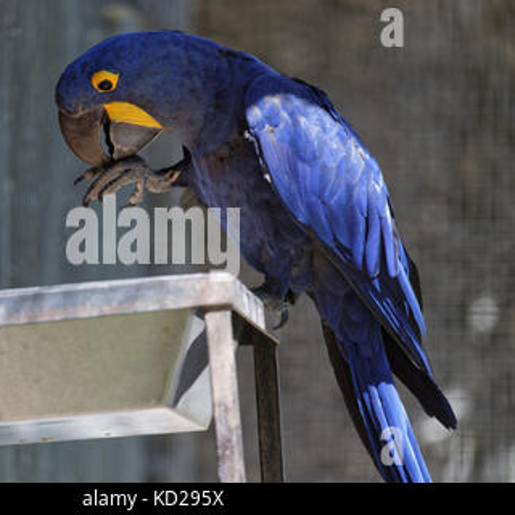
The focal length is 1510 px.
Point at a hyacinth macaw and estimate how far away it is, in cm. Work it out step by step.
Location: (276, 203)
Edges: (118, 36), (456, 422)
Span in the image = √((456 - 118)² + (422 - 36)²) = 513 px
Actual span ≈ 55.7 cm
Depth = focal length · actual span / span in the image = 1510 · 55.7 / 513 = 164.0 cm
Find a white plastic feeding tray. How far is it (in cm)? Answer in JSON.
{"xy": [55, 356], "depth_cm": 128.9}
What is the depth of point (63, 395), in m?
1.300
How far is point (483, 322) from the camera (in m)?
2.439
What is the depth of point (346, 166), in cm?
167.4
